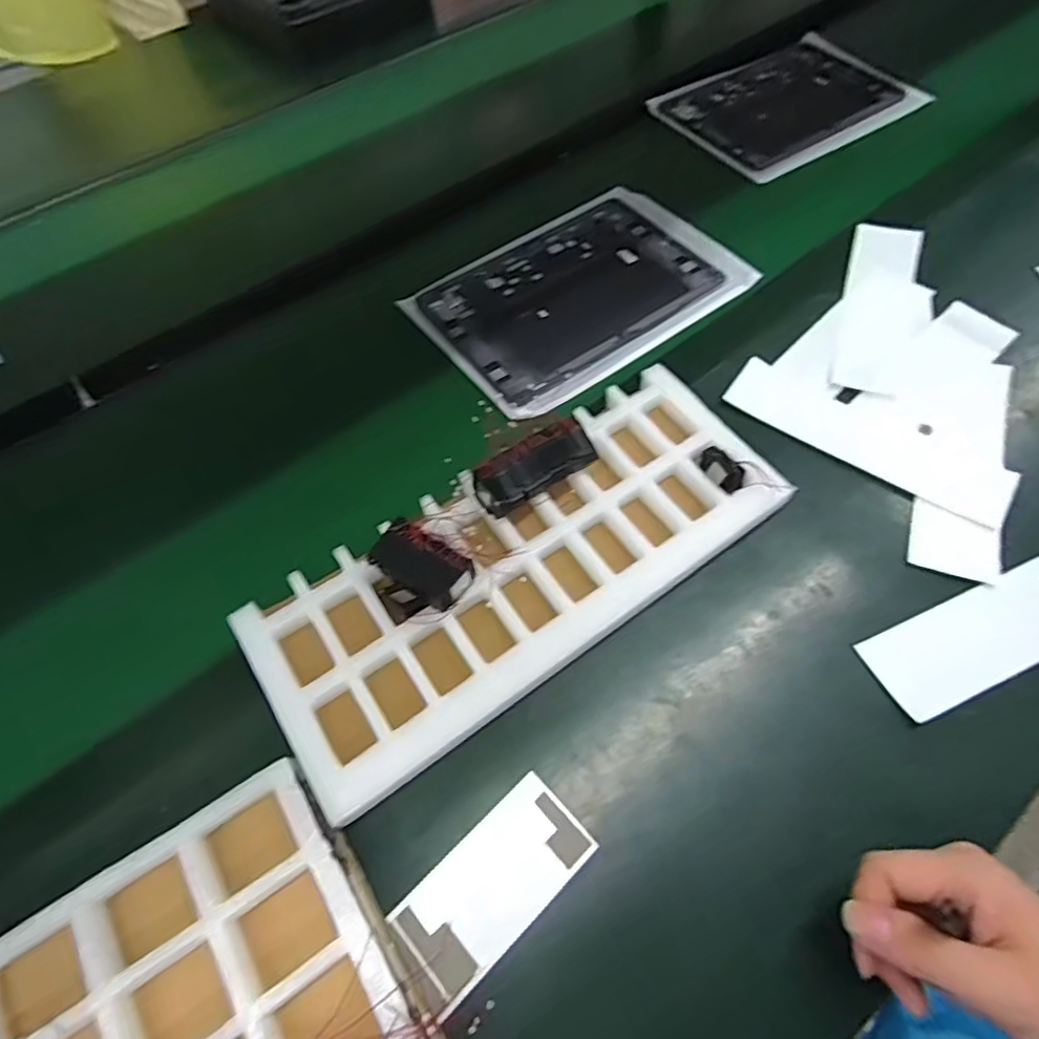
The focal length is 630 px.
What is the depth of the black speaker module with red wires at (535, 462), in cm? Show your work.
Edge pixels: (477, 497), (586, 434)
Physical size ≈ 9.1 cm
Size in the image = √((586 − 477)² + (497 − 434)²) = 126 px
Depth = focal length × physical size ÷ size in the image = 630 × 9.1 ÷ 126 = 45.5 cm
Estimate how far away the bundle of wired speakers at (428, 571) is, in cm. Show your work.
Edge pixels: (370, 548), (454, 605)
Physical size ≈ 6.8 cm
Size in the image = √((454 − 370)² + (605 − 548)²) = 102 px
Depth = focal length × physical size ÷ size in the image = 630 × 6.8 ÷ 102 = 42.0 cm
